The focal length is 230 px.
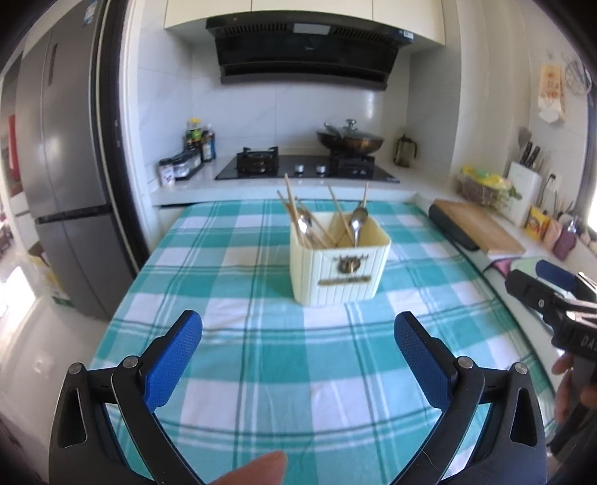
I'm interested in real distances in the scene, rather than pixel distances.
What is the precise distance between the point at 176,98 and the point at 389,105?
1.159 metres

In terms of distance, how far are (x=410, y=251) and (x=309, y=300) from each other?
330mm

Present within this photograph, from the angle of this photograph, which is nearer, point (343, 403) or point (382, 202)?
point (343, 403)

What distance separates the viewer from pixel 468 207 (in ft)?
2.142

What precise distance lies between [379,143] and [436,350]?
40.07 inches

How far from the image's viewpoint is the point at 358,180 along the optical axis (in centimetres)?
85.3

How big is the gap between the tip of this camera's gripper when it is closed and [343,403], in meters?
0.225

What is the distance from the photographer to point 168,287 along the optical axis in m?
0.427

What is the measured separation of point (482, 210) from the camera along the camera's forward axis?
2.140 ft

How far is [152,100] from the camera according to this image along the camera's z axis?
62.7 cm

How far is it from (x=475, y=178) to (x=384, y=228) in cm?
54.6

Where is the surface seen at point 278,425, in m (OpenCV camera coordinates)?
(-0.023, 0.226, 0.228)

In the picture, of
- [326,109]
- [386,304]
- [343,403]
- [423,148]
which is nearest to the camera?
[343,403]

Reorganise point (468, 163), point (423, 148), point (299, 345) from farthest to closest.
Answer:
point (423, 148) > point (468, 163) > point (299, 345)

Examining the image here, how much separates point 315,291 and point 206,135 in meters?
1.065

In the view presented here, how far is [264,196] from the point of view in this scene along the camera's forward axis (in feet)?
2.561

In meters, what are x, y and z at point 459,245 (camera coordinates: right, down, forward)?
(0.474, -0.004, 0.552)

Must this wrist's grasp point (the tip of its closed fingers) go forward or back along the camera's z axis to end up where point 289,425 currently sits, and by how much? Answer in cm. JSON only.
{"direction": "forward", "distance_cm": 9.9}

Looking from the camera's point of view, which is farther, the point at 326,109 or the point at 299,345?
the point at 326,109

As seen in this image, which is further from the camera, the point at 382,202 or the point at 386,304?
the point at 382,202

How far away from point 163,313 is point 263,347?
8.08 inches

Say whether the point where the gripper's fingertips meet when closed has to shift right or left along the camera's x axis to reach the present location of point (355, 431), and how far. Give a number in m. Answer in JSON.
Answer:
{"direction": "right", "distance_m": 0.076}

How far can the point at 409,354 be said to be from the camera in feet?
0.289

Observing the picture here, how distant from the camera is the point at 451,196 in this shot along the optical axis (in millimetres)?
798

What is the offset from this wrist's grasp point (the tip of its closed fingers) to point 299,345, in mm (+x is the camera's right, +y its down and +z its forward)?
(5, 120, 207)

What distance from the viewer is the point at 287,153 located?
1.246m

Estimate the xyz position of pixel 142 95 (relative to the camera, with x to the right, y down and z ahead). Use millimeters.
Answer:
(-554, -544, 555)
